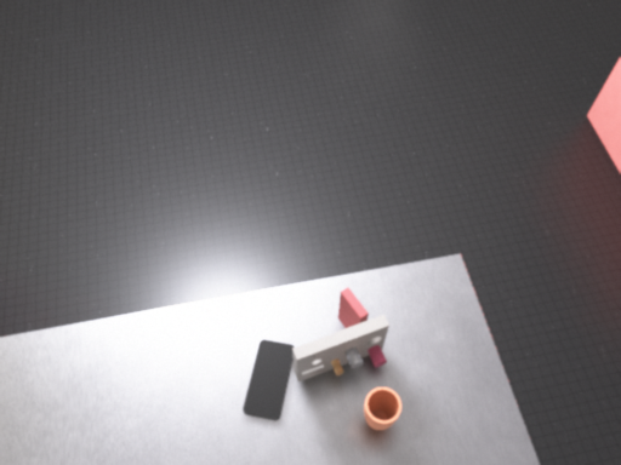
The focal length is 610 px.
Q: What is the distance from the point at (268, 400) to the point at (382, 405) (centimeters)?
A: 20.4cm.
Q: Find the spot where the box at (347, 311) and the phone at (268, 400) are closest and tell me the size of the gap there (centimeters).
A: 10.3cm.
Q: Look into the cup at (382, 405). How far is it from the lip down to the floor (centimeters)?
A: 8.8cm.
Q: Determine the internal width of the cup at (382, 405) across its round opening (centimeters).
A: 5.2cm.
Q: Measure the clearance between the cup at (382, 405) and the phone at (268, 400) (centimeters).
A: 14.7cm.
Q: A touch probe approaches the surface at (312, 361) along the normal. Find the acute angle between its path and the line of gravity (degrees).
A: 90°.
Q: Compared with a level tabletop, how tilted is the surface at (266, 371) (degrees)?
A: 0°.
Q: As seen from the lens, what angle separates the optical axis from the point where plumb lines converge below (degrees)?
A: 31°.
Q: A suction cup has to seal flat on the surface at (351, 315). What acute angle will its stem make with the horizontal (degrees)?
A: 1°.
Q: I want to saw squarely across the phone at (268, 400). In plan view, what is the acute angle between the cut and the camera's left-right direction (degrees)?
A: 11°.
